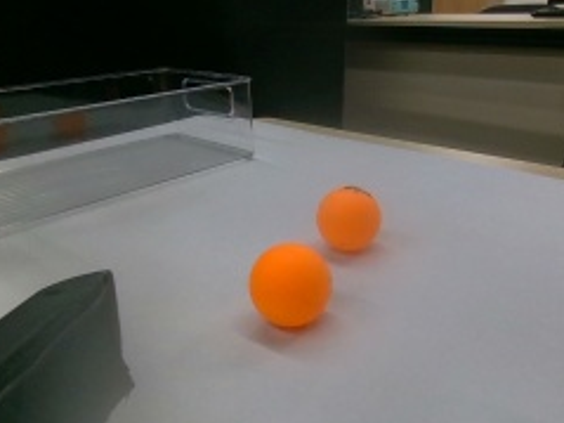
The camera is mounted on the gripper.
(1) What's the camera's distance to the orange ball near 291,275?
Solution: 23.0 cm
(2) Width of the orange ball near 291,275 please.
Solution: 3.7 cm
